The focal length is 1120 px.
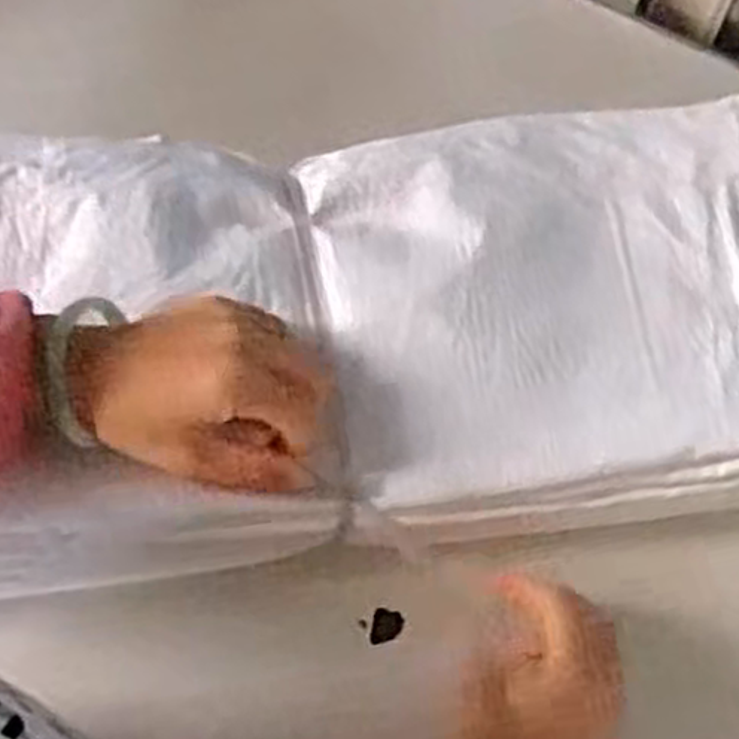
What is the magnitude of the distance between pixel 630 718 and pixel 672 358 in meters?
0.18

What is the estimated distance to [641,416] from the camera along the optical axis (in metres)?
0.54

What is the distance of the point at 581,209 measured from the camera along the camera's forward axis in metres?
0.60

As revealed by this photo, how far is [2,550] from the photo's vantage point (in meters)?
0.54

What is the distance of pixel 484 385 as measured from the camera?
55.8cm

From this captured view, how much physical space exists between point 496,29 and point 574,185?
0.18 meters

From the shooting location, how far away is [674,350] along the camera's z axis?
21.97 inches

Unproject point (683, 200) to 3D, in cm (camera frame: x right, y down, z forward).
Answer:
(17.3, -9.3, 59.8)

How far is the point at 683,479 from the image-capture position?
0.54 metres

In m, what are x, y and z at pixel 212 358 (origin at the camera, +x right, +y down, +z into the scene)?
(-0.066, -0.006, 0.501)

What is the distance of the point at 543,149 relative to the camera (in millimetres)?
608

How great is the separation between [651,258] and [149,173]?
0.27 m

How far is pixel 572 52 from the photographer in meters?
0.72

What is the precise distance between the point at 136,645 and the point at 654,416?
0.897 feet

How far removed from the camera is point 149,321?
0.54 m

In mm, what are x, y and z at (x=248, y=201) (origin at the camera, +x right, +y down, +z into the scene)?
(-62, -90, 600)
